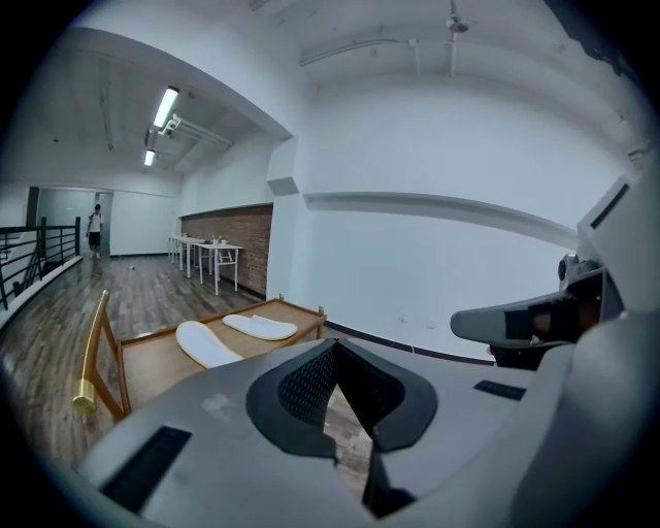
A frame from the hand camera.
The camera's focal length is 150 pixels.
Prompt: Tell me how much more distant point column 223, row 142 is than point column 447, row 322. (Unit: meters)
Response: 1.02 metres.

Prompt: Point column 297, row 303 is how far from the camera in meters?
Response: 1.87 metres.

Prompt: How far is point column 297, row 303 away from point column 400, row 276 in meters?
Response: 1.22 metres.

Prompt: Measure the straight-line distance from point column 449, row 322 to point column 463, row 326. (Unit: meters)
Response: 1.51 metres.

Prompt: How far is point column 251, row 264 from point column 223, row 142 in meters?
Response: 2.54 metres.

